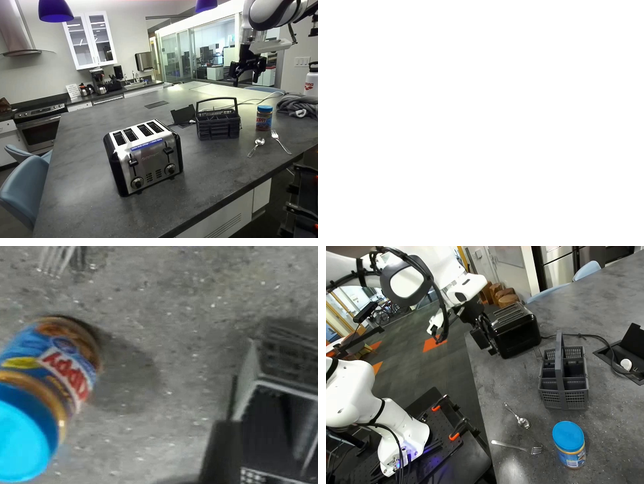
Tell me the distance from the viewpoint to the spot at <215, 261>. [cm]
45.5
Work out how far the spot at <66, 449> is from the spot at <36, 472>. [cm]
15.9
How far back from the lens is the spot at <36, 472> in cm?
41.9
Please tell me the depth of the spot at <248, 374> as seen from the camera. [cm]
41.9
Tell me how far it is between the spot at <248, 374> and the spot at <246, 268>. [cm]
9.1
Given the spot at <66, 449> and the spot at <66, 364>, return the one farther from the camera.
spot at <66, 449>
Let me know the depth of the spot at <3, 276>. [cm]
49.7
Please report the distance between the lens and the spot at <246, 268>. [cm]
45.2
